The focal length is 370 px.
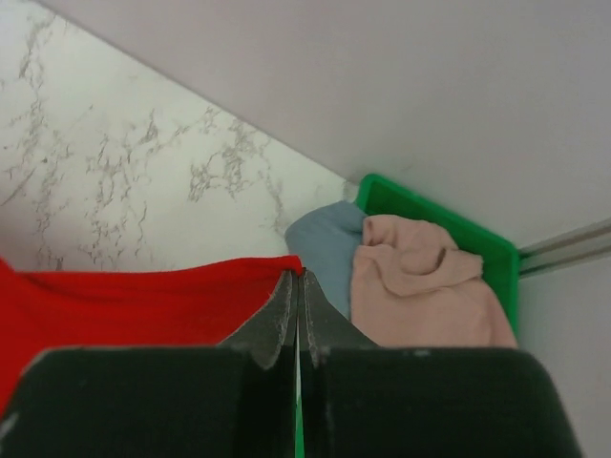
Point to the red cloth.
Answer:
[134, 305]

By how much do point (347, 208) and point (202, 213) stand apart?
16.6 cm

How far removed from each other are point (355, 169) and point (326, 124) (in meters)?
0.079

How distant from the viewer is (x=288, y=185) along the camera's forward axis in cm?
48.6

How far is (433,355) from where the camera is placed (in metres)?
0.034

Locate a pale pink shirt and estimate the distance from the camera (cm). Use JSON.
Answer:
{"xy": [420, 286], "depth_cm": 43.3}

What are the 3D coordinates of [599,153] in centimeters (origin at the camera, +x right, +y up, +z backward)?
(28.6, 7.4, -35.7)

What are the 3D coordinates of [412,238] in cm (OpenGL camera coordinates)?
(12.8, -1.0, -43.8)

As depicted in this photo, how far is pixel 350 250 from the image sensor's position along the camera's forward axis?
38.8 cm

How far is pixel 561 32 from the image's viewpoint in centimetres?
28.6

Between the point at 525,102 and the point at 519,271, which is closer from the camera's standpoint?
the point at 525,102

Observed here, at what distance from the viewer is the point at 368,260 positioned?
37.0 centimetres

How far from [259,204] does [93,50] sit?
0.912ft

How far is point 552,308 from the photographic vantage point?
45.5 cm

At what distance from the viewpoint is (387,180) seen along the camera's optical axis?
1.537 feet

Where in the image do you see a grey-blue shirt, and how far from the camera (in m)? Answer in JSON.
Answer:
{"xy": [326, 239], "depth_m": 0.382}

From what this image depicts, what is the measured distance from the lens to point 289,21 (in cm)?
35.7

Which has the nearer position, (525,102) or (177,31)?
(525,102)

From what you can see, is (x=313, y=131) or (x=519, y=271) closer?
(x=313, y=131)

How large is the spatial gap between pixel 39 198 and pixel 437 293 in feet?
1.480
